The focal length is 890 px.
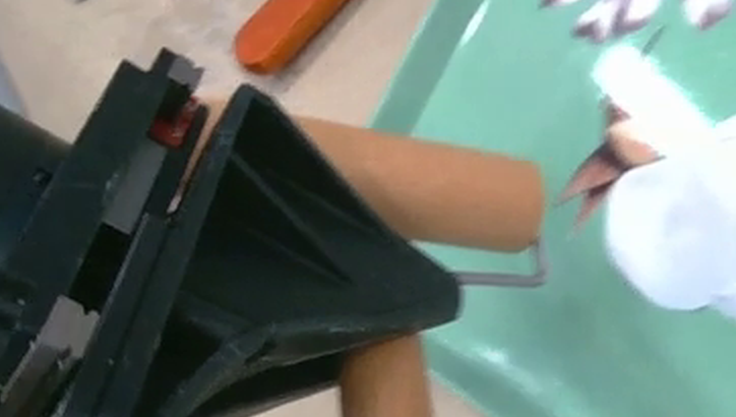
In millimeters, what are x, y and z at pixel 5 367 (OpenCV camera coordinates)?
(-57, 25, 142)

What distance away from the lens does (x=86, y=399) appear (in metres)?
0.144

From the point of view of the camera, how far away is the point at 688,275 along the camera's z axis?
0.310m

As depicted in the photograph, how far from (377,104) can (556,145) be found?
8.2 cm

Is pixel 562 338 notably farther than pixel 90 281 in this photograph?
Yes

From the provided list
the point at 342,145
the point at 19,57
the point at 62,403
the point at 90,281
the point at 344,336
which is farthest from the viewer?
the point at 19,57

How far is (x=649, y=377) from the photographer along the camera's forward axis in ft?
1.024

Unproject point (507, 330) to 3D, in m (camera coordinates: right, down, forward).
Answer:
(0.056, 0.049, 0.347)

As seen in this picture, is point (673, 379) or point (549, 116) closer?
point (673, 379)

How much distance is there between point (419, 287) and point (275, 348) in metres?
0.056

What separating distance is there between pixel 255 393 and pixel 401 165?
7.6cm

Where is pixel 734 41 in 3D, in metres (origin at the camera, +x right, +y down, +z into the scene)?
(0.135, -0.061, 0.320)

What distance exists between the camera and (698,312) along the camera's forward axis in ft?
1.010

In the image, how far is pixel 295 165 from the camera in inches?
8.66

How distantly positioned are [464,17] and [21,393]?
0.917ft

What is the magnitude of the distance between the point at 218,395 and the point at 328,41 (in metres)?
0.251

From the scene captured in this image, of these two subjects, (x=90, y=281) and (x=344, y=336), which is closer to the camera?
(x=90, y=281)

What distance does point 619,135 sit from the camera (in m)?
0.337

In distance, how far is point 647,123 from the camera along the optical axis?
332mm

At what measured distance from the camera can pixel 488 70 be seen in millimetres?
374

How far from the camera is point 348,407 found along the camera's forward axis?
21.8 cm

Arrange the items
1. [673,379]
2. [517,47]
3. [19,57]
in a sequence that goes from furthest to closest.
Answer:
[19,57] > [517,47] > [673,379]

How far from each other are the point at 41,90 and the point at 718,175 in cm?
38.4
